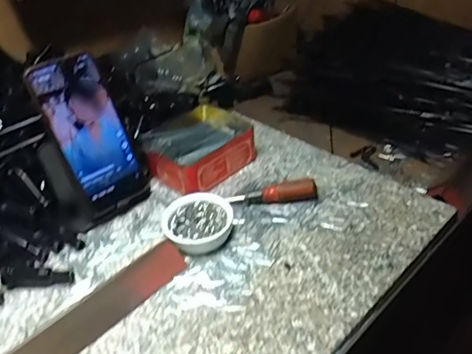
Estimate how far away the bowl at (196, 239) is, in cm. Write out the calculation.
Edge pixels: (161, 223), (233, 223)
True size across the view ≈ 7.6 cm
Size in the image = 233 - 161 = 72 px
Focal length ≈ 460 px
Distance from the camera = focal length * true size / size in the image = 460 * 7.6 / 72 = 48.6 cm
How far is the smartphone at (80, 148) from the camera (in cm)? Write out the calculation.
Edge pixels: (50, 59), (120, 213)
True size across the view ≈ 18.4 cm
Size in the image = sqrt((120 - 50)^2 + (213 - 59)^2) = 169 px
Distance from the camera = focal length * true size / size in the image = 460 * 18.4 / 169 = 50.1 cm
